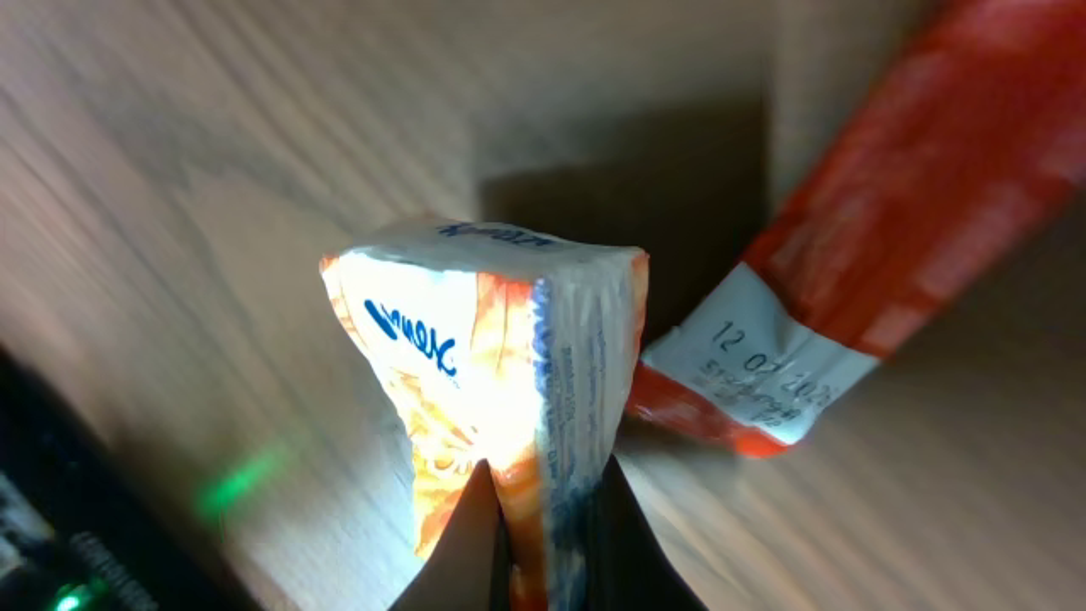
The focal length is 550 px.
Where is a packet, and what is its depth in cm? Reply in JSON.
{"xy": [952, 168], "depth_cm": 7.4}
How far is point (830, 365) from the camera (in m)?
0.090
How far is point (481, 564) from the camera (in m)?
0.061
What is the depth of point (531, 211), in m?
0.111
